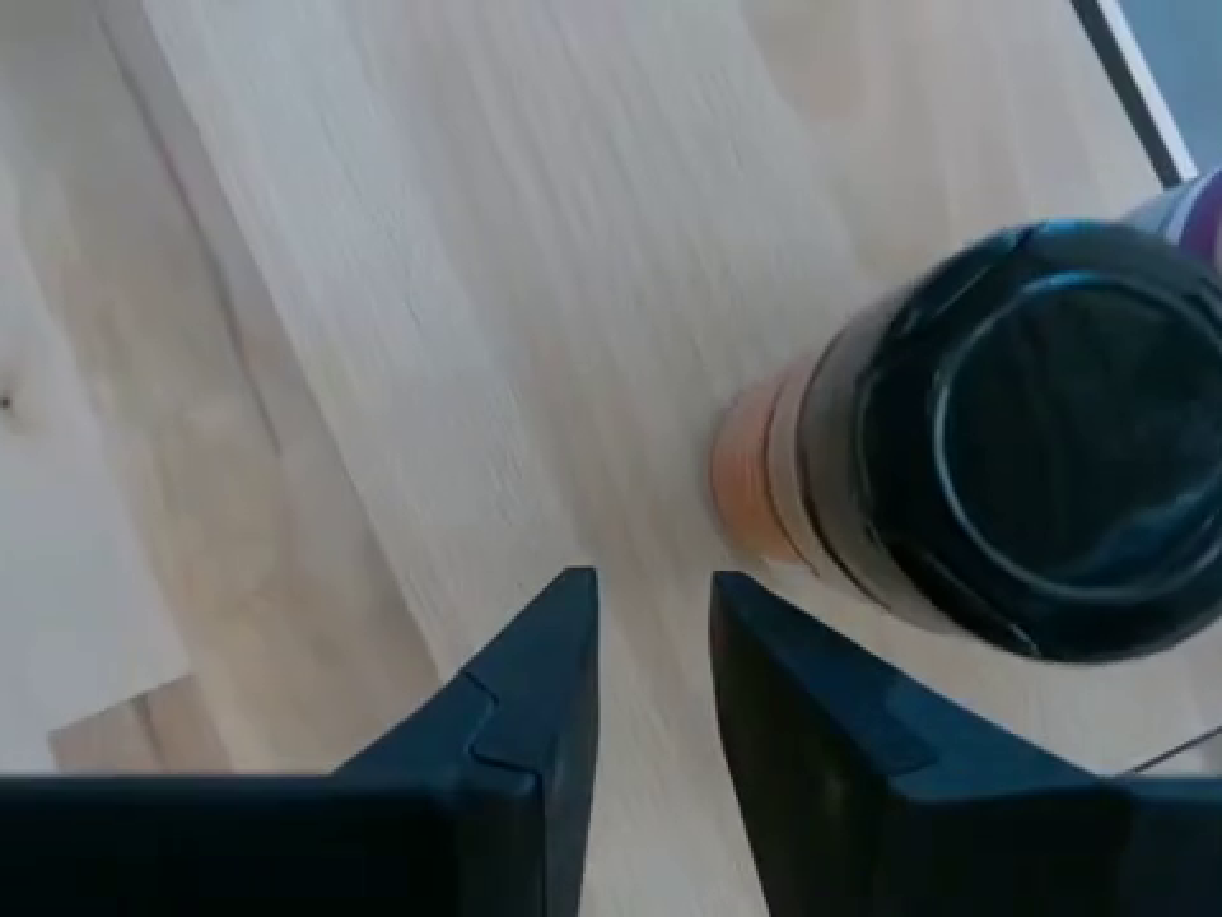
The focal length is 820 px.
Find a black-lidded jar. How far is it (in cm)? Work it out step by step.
Pixel: (1050, 472)
Endpoints: (934, 273), (1177, 637)
Apparent size = √((1177 − 934)² + (637 − 273)²) = 438 px
Real size ≈ 4.3 cm
Distance from the camera = focal length × real size / apparent size = 820 × 4.3 / 438 = 8.1 cm
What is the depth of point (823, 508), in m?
0.10
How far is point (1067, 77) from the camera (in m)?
0.19
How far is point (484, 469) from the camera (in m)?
0.18
